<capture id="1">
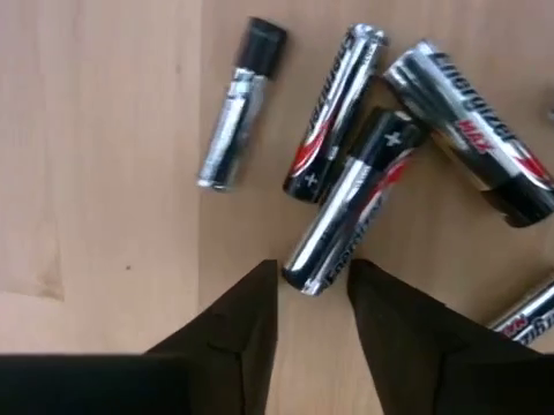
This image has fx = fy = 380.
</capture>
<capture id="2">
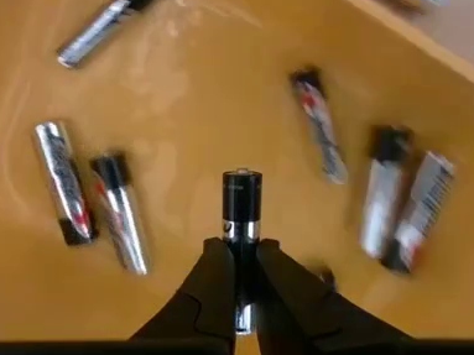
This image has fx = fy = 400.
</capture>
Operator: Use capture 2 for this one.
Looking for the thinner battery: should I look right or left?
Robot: Left.
